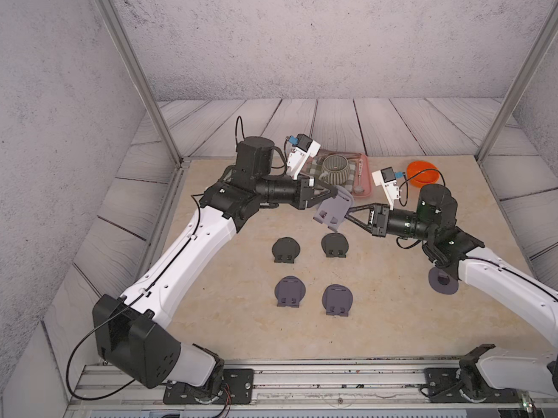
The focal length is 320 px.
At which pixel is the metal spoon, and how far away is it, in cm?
(358, 190), 110.9 cm
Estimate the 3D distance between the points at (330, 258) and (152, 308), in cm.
60.5
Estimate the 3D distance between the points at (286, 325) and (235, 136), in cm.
54.2
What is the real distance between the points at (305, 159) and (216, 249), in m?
0.240
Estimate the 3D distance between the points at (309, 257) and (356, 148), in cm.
48.2
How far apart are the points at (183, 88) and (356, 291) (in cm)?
83.2
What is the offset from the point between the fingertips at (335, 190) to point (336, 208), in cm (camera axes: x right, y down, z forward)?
0.4, 4.0, 1.3
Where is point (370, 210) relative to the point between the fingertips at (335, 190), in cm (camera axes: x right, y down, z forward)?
7.5, 4.3, -0.5
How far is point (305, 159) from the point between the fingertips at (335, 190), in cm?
10.4
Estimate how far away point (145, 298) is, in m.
0.424
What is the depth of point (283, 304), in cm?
85.6
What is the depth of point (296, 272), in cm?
94.3
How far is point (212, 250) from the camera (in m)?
0.506
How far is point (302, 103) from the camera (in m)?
1.096
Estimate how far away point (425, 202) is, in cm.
60.5
